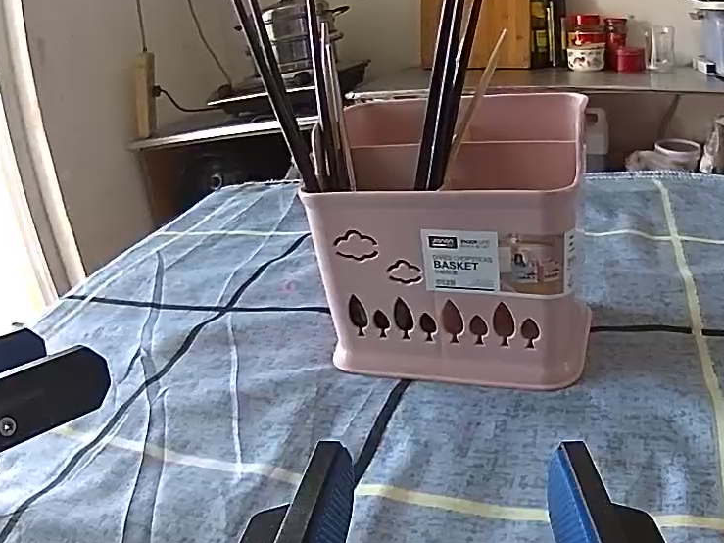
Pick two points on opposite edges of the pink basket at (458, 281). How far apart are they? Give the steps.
Real size ≈ 13.9 cm
Edge pixels: (314, 245), (577, 240)
Size in pixels = √((577 - 314)² + (245 - 240)²) = 263 px
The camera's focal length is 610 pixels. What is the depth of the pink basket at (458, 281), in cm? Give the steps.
Depth = focal length · real size / size in pixels = 610 · 13.9 / 263 = 32.2 cm
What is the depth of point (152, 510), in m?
0.25
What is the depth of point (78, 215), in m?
1.29
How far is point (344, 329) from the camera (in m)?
0.35
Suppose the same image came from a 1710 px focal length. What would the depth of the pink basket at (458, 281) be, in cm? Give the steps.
Depth = focal length · real size / size in pixels = 1710 · 13.9 / 263 = 90.4 cm
